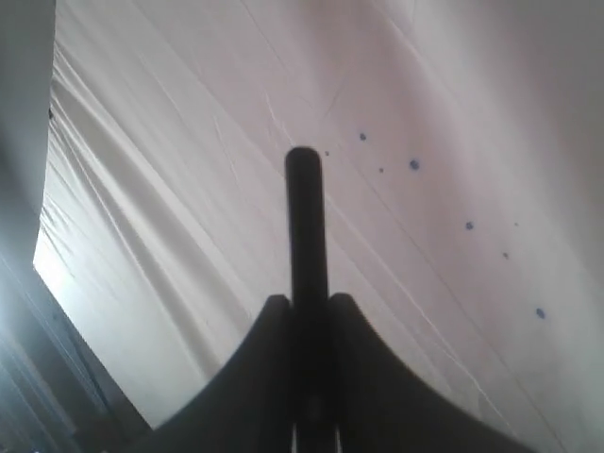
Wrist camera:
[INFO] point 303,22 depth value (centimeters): 50
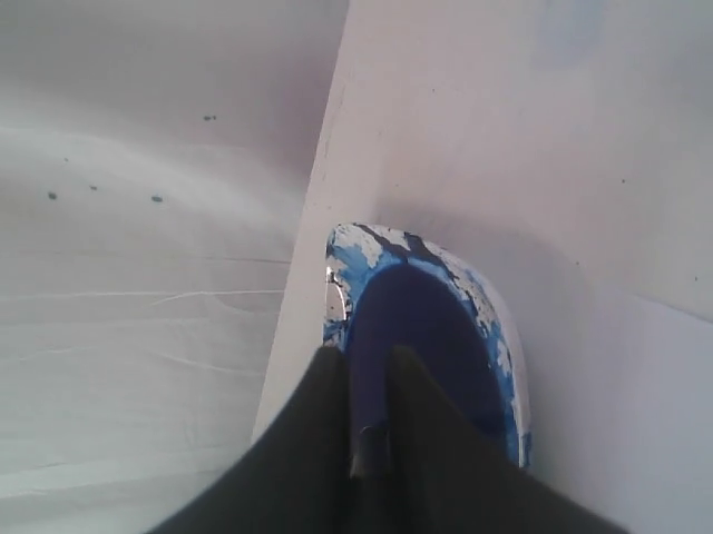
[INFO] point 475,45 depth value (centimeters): 29
